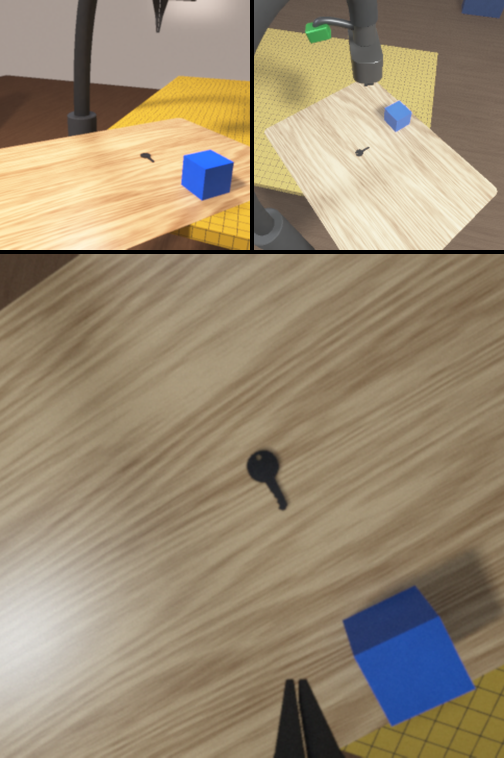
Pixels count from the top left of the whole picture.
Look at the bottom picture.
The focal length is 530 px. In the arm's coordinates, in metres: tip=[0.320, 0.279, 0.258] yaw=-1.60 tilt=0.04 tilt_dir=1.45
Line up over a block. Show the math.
Block: pixel (406, 655)
Spot straight below the gripper: (279, 500)
Error right in the image ≈ 0.086 m
Error up in the image ≈ -0.100 m
Image right, in the arm's axes = (cos(yaw), sin(yaw)) = (cos(-1.60), sin(-1.60)) = (-0.029, -1.000)
Image up, in the arm's axes = (-sin(yaw), cos(yaw)) = (1.000, -0.029)
Move = error right × image right + error up × image up = 0.086 × (-0.029, -1.000) + (-0.100) × (1.000, -0.029) = (-0.102, -0.083) m
New position = tip + move = (0.320, 0.279) + (-0.102, -0.083) = (0.218, 0.196) m
Distance to move = √((-0.102)² + (-0.083)²) = 0.132 m
Lined up to begin with (within 0.02 m)? 0.132 ≥ 0.02, so no
